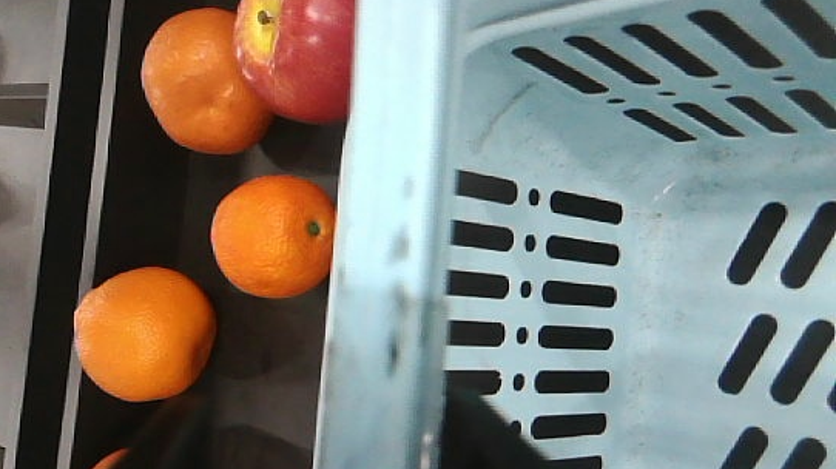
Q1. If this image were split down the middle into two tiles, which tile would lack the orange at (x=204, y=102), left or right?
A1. Right.

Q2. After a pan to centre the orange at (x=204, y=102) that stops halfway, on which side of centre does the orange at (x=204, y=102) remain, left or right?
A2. Left.

